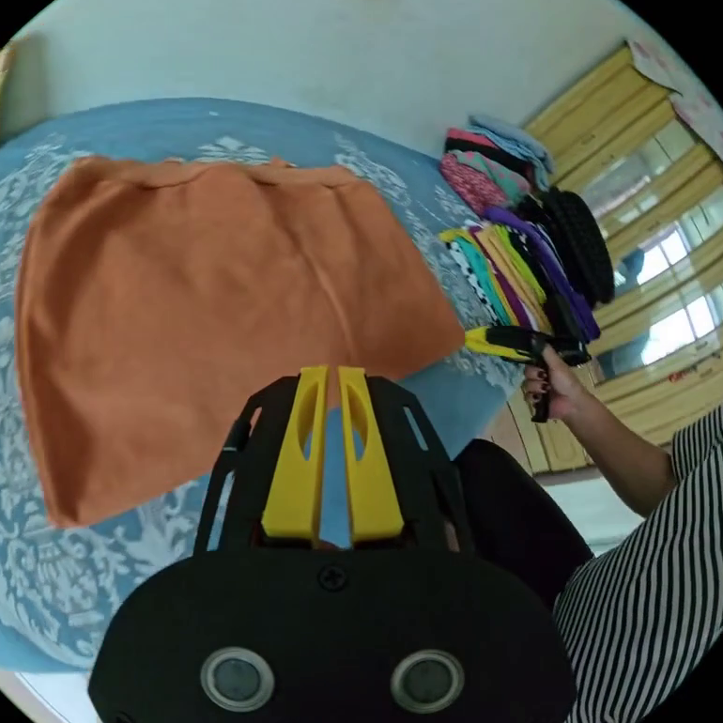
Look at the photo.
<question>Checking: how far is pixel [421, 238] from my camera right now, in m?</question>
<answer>about 0.589 meters</answer>
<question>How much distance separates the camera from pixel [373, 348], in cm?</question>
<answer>about 29.8 centimeters</answer>
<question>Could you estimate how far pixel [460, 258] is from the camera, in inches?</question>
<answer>about 24.6 inches</answer>
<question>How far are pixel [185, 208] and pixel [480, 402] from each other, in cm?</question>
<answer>about 55.5 centimeters</answer>
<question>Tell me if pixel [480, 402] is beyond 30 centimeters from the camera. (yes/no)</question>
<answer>yes</answer>
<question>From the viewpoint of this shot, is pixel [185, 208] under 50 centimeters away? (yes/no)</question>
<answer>yes</answer>
